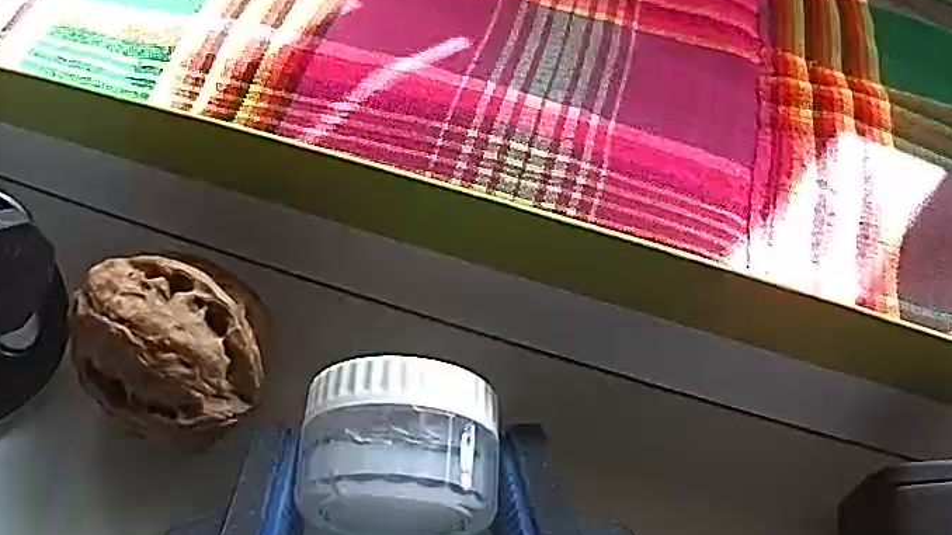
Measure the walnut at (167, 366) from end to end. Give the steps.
True span ≈ 2.7 cm
Edge pixels: (167, 256), (167, 441)
Apparent span = 441 − 256 = 185 px
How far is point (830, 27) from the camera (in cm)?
19.7
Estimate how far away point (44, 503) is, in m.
0.127
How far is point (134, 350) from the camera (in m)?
0.113
